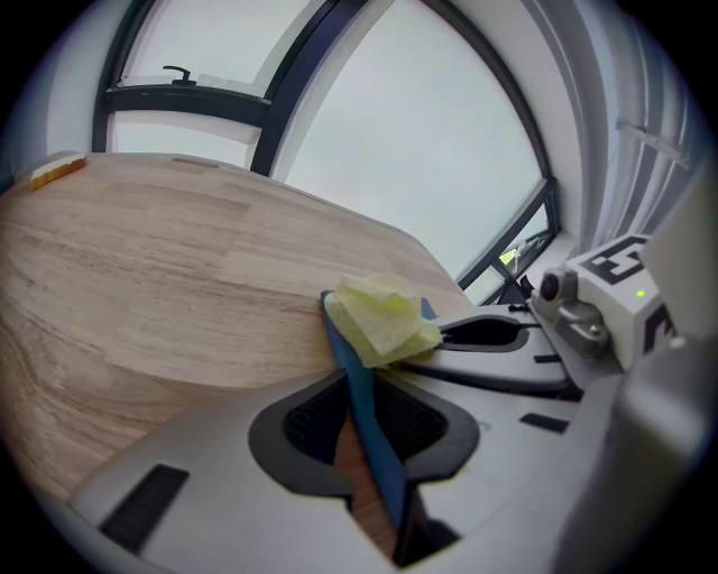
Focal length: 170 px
> Tell me the distance from the viewpoint to the spot at (332, 359).
(a) 11.7 cm
(b) 19.4 cm
(a) 11.7 cm
> depth from camera for the spot at (275, 259)
(a) 15.9 cm
(b) 7.9 cm
(a) 15.9 cm
> Which is closer to where the photo was taken from, the spot at (325, 297) or the spot at (404, 218)?
(a) the spot at (325, 297)
(b) the spot at (404, 218)
(a) the spot at (325, 297)
> Is the spot at (472, 234) farther from the camera than the spot at (248, 234)?
(a) Yes
(b) No
(a) Yes
> Give the depth of the spot at (479, 216) relative to the camera.
(a) 97.6 cm
(b) 46.3 cm
(c) 21.9 cm
(a) 97.6 cm
